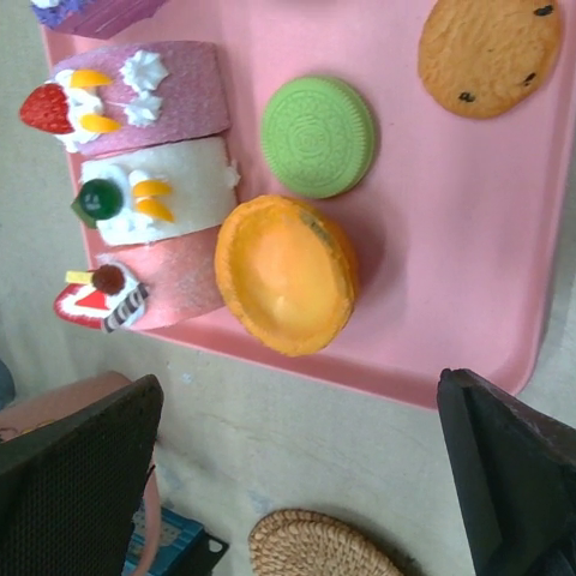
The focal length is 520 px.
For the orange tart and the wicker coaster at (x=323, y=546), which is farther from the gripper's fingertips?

wicker coaster

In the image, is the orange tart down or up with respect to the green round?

down

